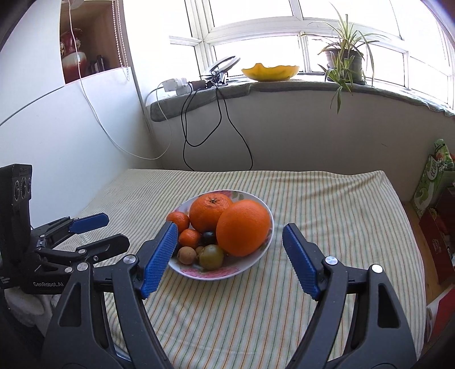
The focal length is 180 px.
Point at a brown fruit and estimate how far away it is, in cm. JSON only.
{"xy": [187, 255], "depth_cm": 21.2}
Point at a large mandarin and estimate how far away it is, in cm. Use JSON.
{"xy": [210, 211], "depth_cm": 25.0}
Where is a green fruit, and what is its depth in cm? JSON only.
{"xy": [211, 256], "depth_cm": 20.2}
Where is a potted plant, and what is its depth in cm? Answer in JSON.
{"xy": [345, 61], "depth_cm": 27.7}
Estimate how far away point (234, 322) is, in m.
0.158
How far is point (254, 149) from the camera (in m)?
0.595
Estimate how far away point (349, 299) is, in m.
0.140
